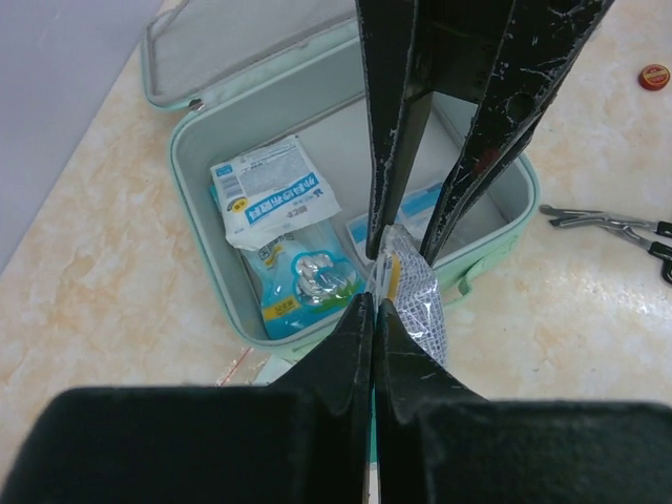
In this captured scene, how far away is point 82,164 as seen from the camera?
0.517 metres

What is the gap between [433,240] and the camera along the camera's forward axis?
169mm

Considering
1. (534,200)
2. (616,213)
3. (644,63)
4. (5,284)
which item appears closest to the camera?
(534,200)

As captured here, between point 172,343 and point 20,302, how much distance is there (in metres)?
0.175

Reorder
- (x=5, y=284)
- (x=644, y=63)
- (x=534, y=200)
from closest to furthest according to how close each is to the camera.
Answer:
(x=534, y=200), (x=644, y=63), (x=5, y=284)

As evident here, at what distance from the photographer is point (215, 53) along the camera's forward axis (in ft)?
1.414

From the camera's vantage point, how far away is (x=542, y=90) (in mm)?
123

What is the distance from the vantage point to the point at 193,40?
466 mm

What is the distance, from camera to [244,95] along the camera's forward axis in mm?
405

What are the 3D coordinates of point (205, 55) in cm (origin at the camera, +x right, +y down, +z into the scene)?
(-12.2, -18.5, 43.6)

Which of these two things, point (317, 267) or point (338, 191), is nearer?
point (317, 267)

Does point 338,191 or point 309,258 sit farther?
point 338,191

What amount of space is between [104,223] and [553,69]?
0.475 m

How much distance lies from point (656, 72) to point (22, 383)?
0.676m

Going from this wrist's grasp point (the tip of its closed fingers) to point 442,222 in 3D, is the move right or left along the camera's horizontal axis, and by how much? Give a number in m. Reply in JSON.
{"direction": "right", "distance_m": 0.027}

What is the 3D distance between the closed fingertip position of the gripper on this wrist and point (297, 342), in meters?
0.190

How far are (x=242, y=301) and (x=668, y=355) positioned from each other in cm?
34.7

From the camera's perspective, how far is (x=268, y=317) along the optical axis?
389 mm

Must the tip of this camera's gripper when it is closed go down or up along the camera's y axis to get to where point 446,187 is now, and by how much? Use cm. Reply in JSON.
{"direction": "up", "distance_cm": 4.2}

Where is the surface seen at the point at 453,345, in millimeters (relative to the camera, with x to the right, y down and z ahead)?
(101, 81, 382)

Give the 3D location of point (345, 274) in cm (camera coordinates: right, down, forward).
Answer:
(0.9, 2.0, 39.6)

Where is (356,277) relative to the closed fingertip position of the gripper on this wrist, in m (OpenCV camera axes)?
(0.006, 0.003, 0.245)

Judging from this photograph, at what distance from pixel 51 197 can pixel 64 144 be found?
0.060 metres

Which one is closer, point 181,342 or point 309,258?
point 309,258

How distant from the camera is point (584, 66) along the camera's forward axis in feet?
1.431

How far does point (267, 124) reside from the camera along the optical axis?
1.466 ft

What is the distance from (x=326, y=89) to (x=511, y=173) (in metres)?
0.197
